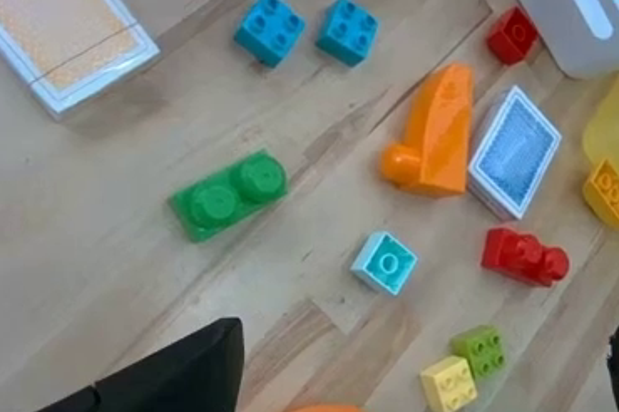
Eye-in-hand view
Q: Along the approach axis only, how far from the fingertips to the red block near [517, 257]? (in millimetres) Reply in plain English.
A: The gripper's remaining advance to be level with the red block near [517, 257] is 290 mm.
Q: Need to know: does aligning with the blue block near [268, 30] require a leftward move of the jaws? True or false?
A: true
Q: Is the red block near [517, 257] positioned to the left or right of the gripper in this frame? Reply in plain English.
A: The side of the gripper that the red block near [517, 257] is on is the right.
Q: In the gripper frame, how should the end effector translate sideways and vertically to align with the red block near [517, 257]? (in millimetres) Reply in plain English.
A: Aligning the claw with the red block near [517, 257] in gripper coordinates takes 97 mm to the right and 96 mm down.
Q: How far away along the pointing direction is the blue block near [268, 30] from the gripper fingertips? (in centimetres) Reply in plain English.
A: For the fingertips to be even with the blue block near [268, 30], the arm must advance 26.4 cm.
